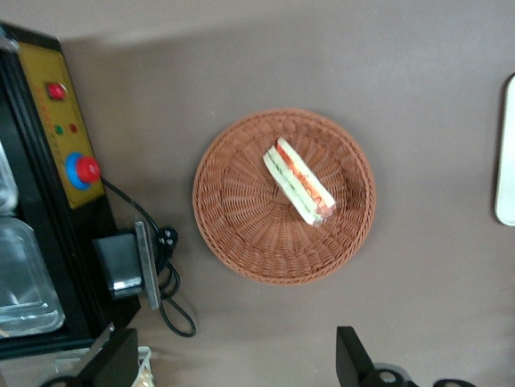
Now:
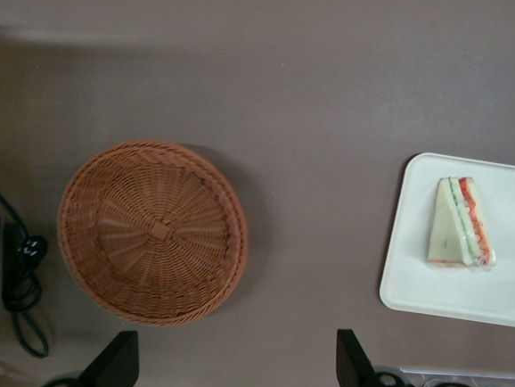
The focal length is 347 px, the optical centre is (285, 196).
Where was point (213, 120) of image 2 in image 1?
[315, 81]
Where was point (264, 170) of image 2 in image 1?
[370, 119]
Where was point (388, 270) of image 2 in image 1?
[501, 190]
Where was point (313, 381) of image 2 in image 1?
[442, 308]
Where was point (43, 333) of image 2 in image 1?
[186, 315]
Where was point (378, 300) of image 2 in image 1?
[495, 221]
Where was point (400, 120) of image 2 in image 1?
[496, 42]
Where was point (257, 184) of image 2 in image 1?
[365, 133]
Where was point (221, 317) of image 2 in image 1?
[349, 267]
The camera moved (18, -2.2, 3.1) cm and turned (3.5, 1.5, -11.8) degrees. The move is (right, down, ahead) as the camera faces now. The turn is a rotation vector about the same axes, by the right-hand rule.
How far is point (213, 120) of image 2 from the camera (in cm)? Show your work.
In image 1: (315, 81)
Lens distortion: small
With the camera's turn undone = (315, 81) rotated by (-3.5, -1.5, 11.8) degrees = (326, 112)
Parallax in x = 326 - 213 = 113 px
Pixels from centre = 326 - 285 = 41 px
Depth = (focal length * move right - pixels from centre * move ahead) / parallax = (347 * 18 - 41 * 3.1) / 113 = (6246 - 127.1) / 113 = 6118.9 / 113 = 54.1 cm
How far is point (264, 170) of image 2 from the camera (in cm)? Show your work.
In image 1: (370, 119)
Lens distortion: small
With the camera's turn undone = (370, 119) rotated by (-3.5, -1.5, 11.8) degrees = (371, 159)
Parallax in x = 371 - 264 = 107 px
Pixels from centre = 371 - 285 = 86 px
Depth = (focal length * move right - pixels from centre * move ahead) / parallax = (347 * 18 - 86 * 3.1) / 107 = (6246 - 266.6) / 107 = 5979.4 / 107 = 55.9 cm
